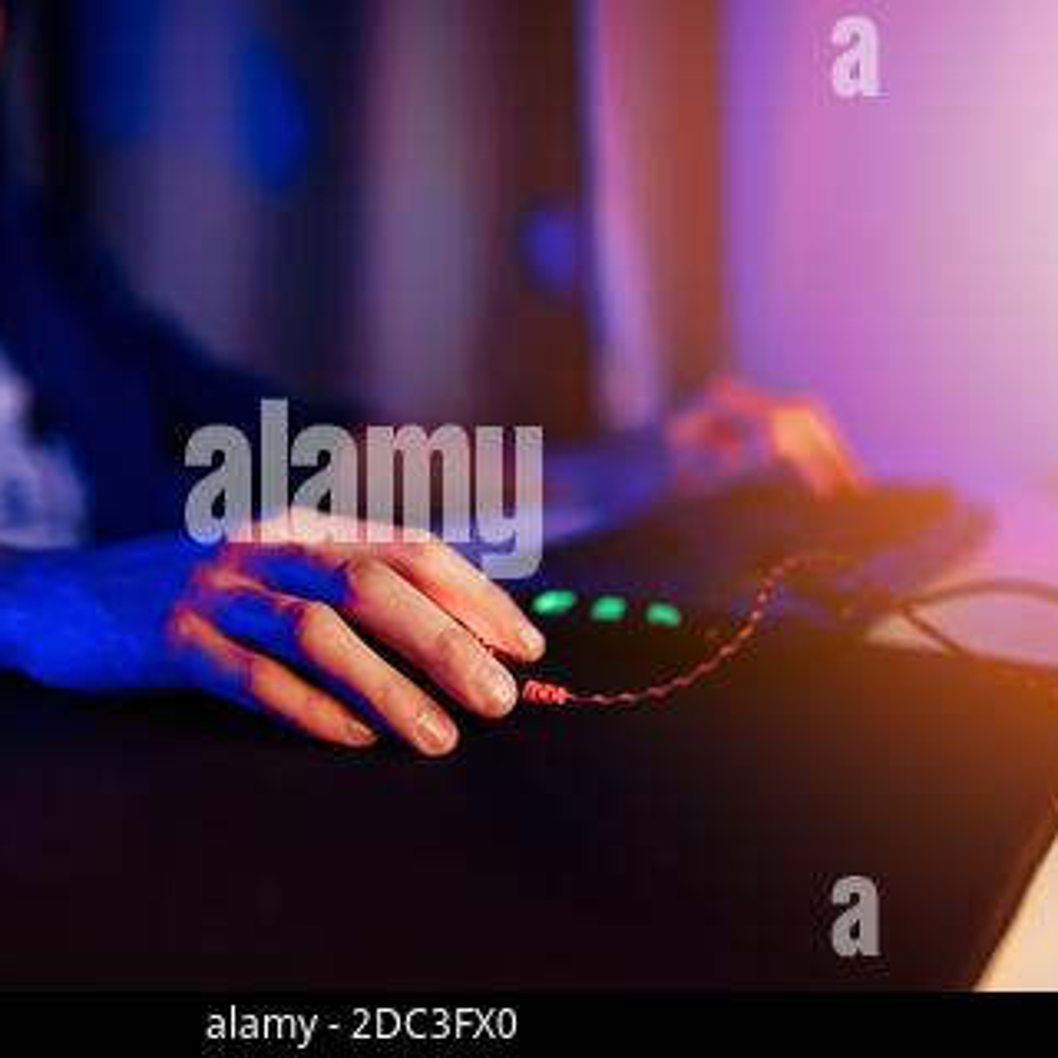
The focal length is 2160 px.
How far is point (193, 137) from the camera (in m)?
2.479
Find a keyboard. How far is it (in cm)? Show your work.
Location: (765, 540)
Endpoints: (543, 567), (990, 520)
Apparent size = sqrt((990 - 543)**2 + (567 - 520)**2) = 449 px
Real size ~ 29.0 cm
Distance = focal length * real size / apparent size = 2160 * 29.0 / 449 = 139.5 cm
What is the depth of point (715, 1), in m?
1.950
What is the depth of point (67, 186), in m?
2.592
